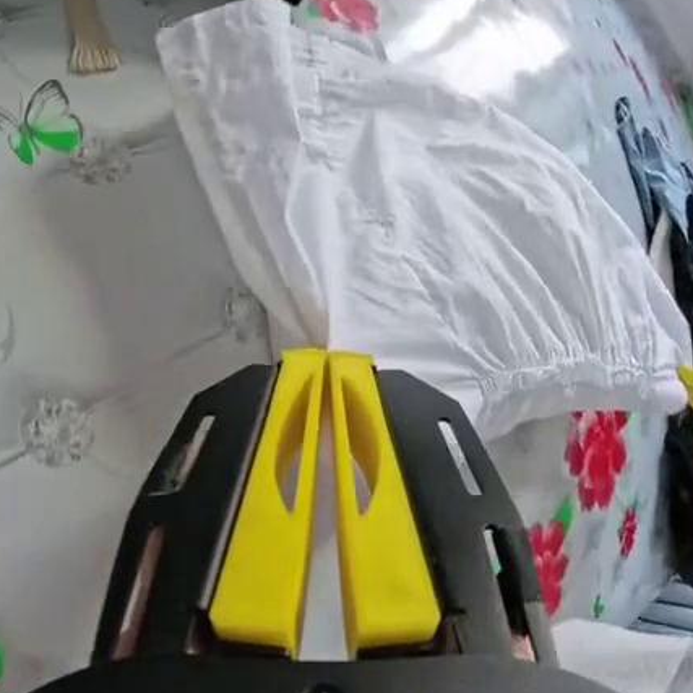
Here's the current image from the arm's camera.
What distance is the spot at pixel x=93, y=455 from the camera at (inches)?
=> 9.5 in
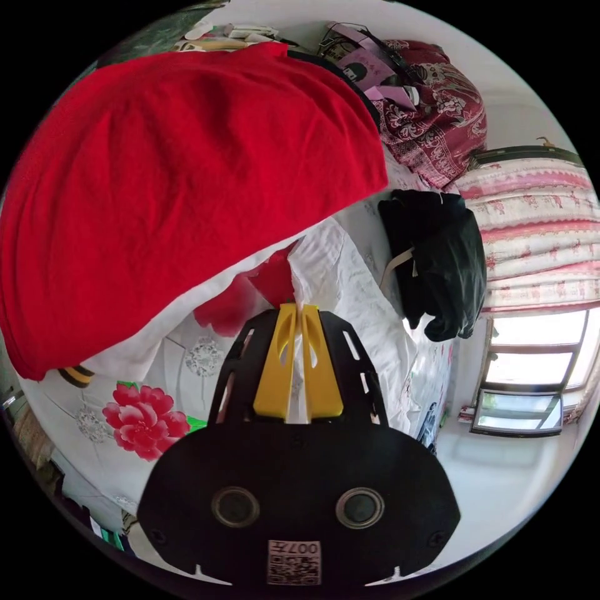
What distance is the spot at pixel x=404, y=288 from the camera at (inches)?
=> 17.6 in
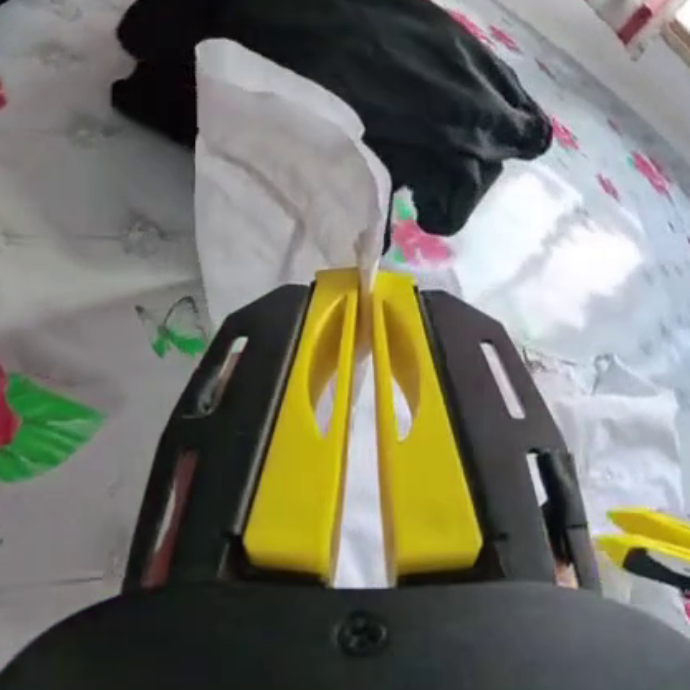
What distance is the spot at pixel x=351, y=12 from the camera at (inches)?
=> 13.6 in
